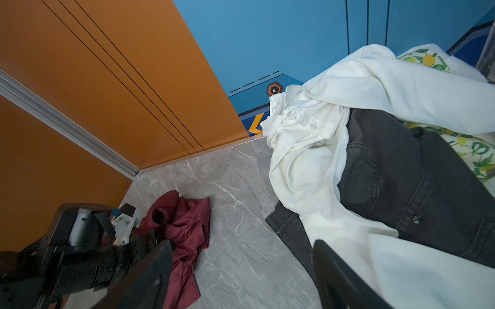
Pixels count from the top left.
State the lateral offset of the dark grey garment at column 284, row 221 with respect to the gripper tips. Give it in meters. Return JSON. Positive means right. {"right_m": 0.090}
How far does the TCP still need to travel forward to reach the level of the dark grey garment at column 284, row 221, in meters? Return JSON. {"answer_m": 0.190}
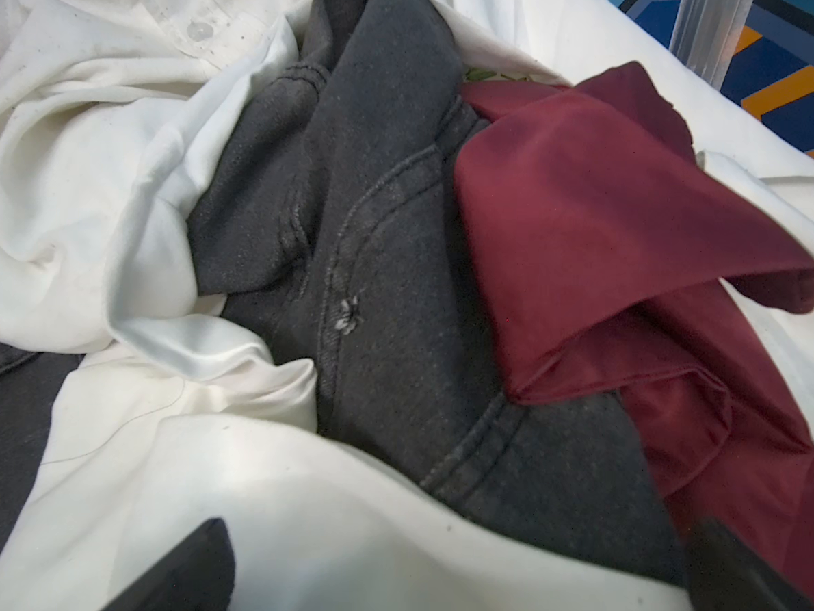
State the lateral offset of the dark grey garment at column 325, row 219 with respect to the gripper tips. Give it in meters. Return JSON. Use signs: + is right. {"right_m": -0.037}
How far does the TCP still need to travel forward to reach the level of the dark grey garment at column 325, row 219, in meters? Return JSON. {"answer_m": 0.067}
